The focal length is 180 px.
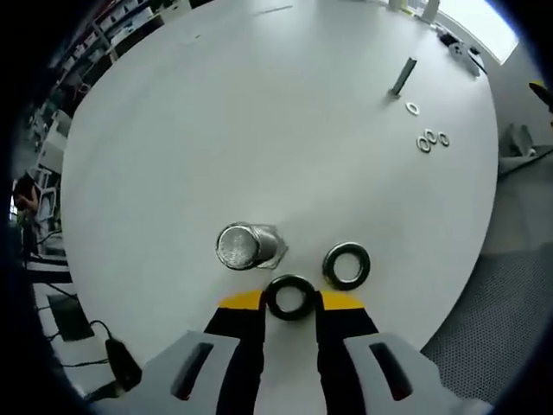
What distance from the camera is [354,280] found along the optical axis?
4.75 inches

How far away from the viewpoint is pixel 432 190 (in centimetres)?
13.3

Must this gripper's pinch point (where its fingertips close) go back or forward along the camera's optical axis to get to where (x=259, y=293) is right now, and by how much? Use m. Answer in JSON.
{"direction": "back", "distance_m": 0.028}

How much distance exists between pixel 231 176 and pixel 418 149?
18.0 cm

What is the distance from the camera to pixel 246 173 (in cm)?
14.0

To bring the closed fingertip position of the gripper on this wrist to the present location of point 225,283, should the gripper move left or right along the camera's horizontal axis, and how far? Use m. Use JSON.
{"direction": "left", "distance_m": 0.044}

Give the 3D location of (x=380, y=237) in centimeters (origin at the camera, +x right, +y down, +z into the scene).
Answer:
(7.1, 2.0, 12.8)

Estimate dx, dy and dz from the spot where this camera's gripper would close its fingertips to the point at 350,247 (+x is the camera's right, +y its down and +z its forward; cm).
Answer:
(4.7, -2.4, 0.1)

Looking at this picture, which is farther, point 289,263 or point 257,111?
point 257,111

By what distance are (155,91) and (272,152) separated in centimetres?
22.7

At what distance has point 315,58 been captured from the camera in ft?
0.56

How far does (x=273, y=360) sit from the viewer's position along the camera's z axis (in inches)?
4.36

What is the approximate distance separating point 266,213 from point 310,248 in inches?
1.61

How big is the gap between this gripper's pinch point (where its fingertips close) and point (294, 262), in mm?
16

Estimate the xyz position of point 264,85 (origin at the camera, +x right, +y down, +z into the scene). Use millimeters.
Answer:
(-25, -133, 159)

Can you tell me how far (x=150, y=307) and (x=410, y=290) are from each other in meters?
0.23

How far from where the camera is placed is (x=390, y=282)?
0.395ft

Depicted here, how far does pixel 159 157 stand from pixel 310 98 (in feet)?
0.54

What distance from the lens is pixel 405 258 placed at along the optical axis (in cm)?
12.3

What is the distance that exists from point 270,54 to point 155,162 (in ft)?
0.63

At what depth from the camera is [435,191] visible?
133 millimetres

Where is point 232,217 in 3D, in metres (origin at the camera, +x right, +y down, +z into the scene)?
(-0.042, 0.005, 0.133)

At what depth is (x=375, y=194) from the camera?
13.4cm

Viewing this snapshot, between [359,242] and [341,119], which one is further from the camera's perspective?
[341,119]

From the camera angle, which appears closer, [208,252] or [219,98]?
[208,252]
